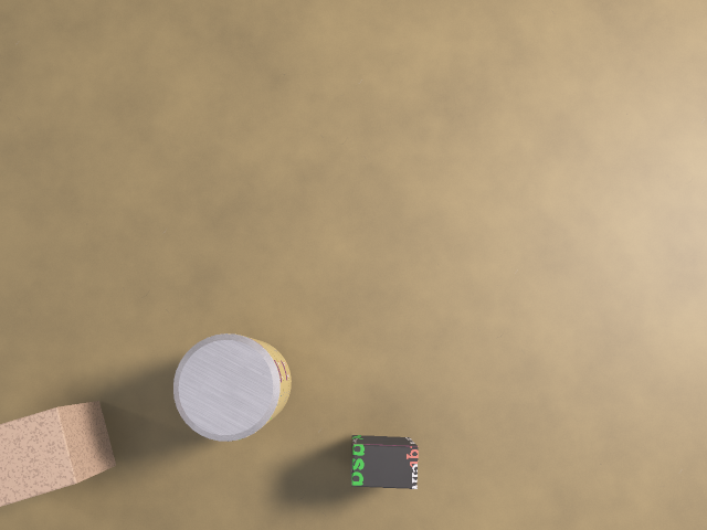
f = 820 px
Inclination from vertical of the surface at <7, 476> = 90 deg
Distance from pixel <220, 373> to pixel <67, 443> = 11.5 cm
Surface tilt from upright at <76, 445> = 0 deg
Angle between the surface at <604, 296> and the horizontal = 0 deg
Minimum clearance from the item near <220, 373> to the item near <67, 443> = 7.8 cm
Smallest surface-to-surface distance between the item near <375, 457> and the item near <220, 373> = 5.5 cm
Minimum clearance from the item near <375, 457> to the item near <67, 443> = 17.5 cm
